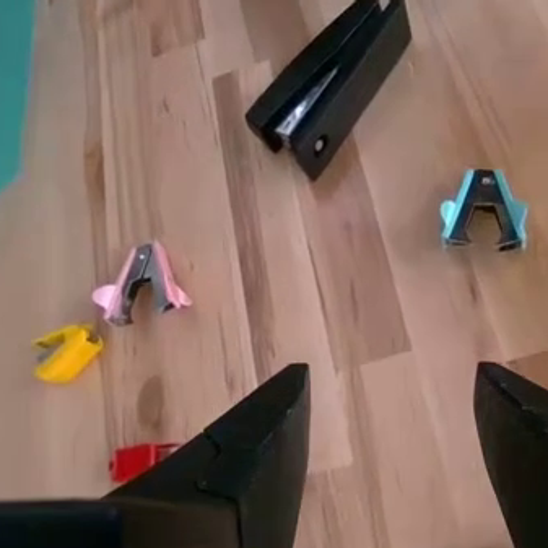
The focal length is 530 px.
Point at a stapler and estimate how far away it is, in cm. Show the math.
Pixel: (304, 113)
Endpoints: (303, 50), (372, 100)
Size in pixels = √((372 - 303)² + (100 - 50)²) = 85 px
Physical size ≈ 5.3 cm
Distance = focal length × physical size / size in pixels = 530 × 5.3 / 85 = 33.0 cm
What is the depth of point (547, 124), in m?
0.311
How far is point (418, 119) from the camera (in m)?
0.331
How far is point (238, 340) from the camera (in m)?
0.306
